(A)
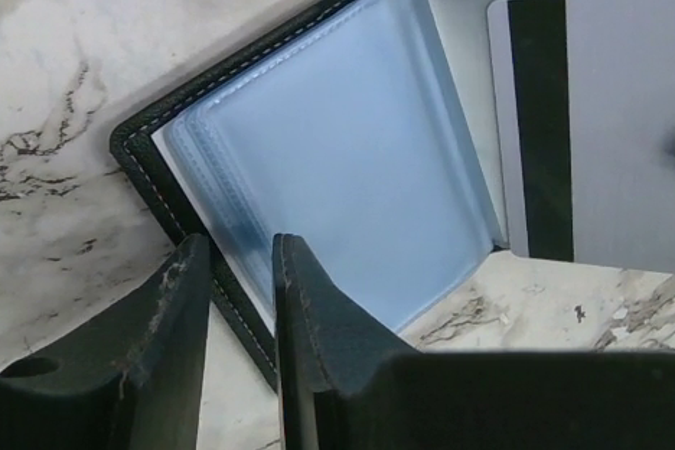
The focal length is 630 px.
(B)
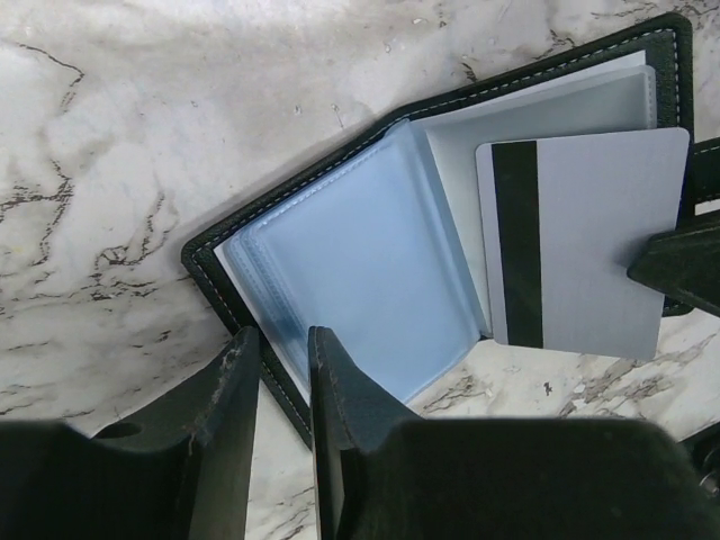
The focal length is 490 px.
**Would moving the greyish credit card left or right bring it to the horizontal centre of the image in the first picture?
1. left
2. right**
1. left

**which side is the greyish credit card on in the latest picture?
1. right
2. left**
1. right

